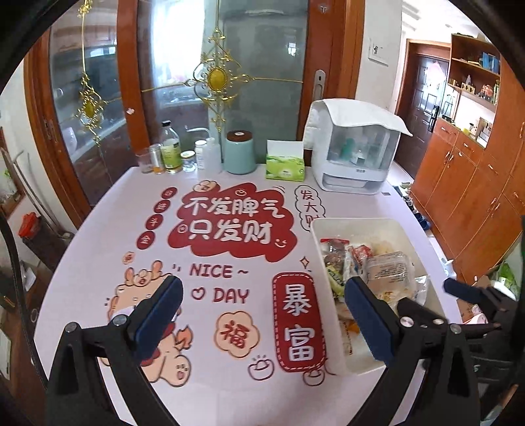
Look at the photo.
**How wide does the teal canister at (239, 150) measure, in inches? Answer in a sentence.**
In reality, the teal canister at (239, 150) is 3.9 in wide.

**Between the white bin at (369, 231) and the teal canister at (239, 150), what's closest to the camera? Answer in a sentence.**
Looking at the white bin at (369, 231) and the teal canister at (239, 150), the camera sits closer to the white bin.

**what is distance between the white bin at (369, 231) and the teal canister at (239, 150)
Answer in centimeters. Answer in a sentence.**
Going straight from the white bin at (369, 231) to the teal canister at (239, 150) covers 45.8 cm.

